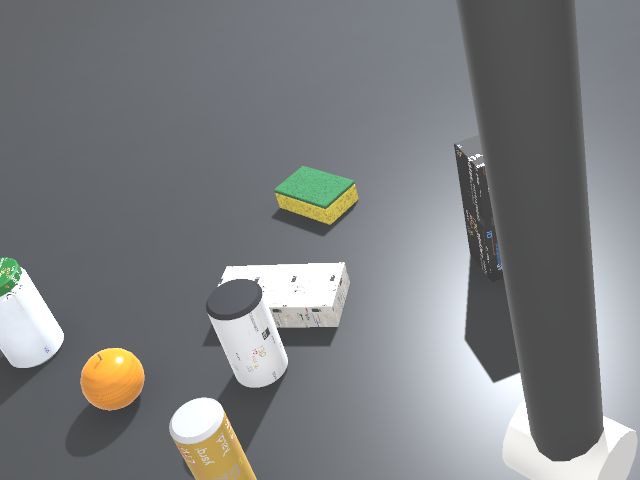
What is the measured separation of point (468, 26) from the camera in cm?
36.1

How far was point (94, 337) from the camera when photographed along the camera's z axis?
3.464 ft

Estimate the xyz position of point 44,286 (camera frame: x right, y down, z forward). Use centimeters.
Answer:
(-42.1, 7.1, 117.8)

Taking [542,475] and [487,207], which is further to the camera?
[487,207]

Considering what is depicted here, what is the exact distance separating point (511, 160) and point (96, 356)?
26.07 inches

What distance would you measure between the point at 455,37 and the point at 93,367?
979 millimetres

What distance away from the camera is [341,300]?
3.213 feet

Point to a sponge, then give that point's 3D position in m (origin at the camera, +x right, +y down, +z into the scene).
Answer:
(316, 194), at (-0.005, -0.067, 1.137)

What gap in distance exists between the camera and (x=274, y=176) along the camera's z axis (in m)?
1.272

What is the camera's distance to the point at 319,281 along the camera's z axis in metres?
0.981

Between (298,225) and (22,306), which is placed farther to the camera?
(298,225)

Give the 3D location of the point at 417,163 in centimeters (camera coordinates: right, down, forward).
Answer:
(15.2, -11.9, 120.4)

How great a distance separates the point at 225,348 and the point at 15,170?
83.8 cm

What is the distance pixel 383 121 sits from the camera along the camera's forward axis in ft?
4.360

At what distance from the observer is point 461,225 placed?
41.76 inches

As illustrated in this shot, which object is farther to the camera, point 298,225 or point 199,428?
point 298,225

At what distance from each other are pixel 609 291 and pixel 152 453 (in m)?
0.559

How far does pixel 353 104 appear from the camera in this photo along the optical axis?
1.401 m
